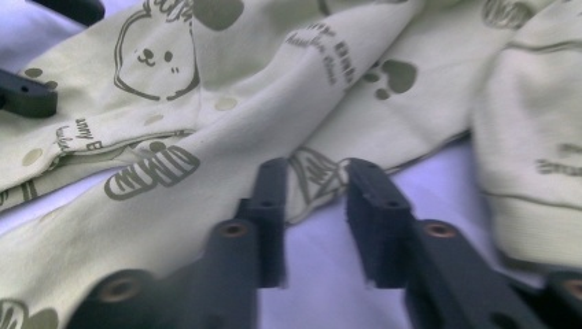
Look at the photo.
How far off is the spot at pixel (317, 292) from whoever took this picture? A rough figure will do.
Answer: Close to 11 centimeters.
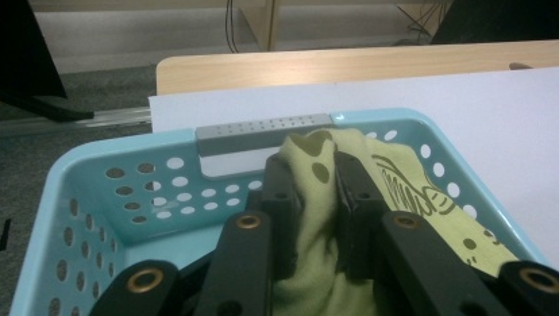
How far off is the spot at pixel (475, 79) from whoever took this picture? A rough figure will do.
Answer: Close to 38 centimeters.
